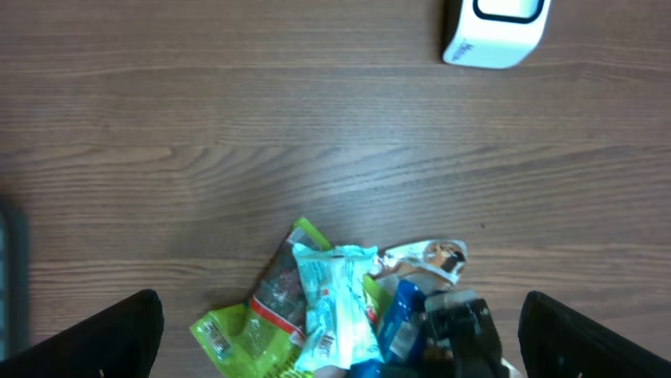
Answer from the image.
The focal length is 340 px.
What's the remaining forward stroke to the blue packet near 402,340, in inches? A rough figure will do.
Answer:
7 inches
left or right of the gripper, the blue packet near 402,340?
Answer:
Right
